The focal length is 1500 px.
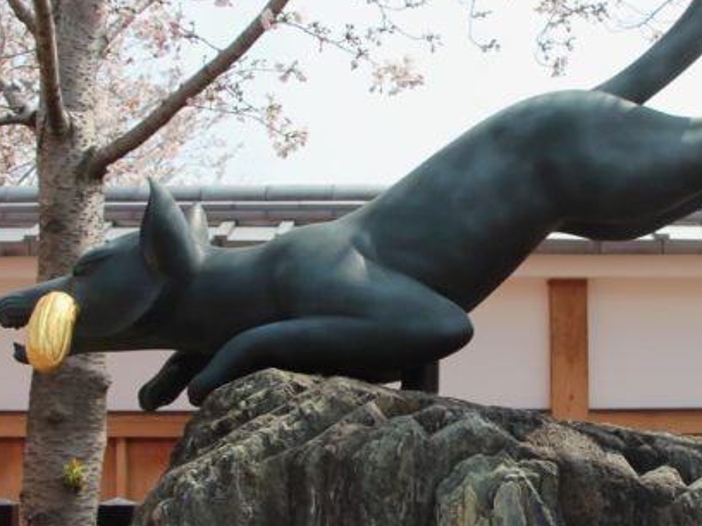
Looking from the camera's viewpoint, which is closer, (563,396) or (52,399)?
(52,399)

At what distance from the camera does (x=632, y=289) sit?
794 centimetres

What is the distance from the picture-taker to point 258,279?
14.0 feet

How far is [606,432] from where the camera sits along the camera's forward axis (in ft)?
12.2

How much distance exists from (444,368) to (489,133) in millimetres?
3672

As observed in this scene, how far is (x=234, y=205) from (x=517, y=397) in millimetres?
1893

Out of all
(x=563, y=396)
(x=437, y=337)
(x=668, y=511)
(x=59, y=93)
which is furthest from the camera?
(x=563, y=396)

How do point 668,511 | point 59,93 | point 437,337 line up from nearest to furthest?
point 668,511
point 437,337
point 59,93

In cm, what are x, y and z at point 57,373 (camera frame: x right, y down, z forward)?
(-114, 43, 577)

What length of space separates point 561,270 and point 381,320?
383cm

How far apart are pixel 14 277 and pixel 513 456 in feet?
15.5

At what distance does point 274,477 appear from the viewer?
137 inches

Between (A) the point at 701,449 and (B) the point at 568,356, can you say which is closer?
(A) the point at 701,449

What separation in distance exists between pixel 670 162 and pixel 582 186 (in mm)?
246

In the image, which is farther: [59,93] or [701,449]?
[59,93]

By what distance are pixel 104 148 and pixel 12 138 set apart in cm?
918

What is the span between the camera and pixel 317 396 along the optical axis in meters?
3.70

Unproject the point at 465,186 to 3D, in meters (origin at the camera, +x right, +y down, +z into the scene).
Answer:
(0.32, -0.22, 4.28)

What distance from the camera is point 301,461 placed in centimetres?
348

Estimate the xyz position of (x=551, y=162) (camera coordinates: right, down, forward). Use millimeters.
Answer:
(566, -286, 4272)

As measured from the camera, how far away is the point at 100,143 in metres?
6.01

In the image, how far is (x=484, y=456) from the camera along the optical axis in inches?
135

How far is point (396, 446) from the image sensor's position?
3428 mm
